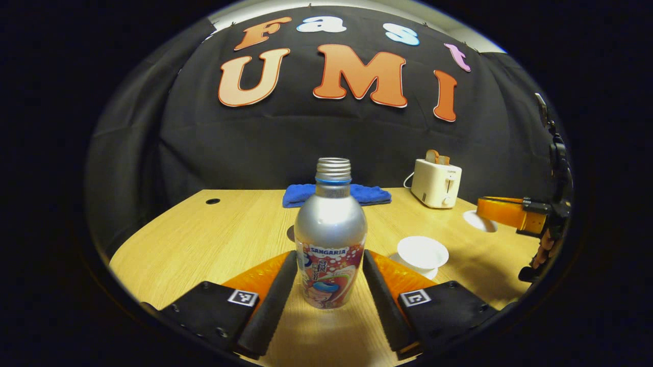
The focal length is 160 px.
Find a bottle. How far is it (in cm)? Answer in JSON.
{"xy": [330, 232], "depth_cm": 10.8}
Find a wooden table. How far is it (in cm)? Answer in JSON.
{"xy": [224, 229], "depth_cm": 30.1}
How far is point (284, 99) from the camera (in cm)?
47.1
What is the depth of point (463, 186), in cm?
58.6
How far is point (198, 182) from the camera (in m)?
0.522
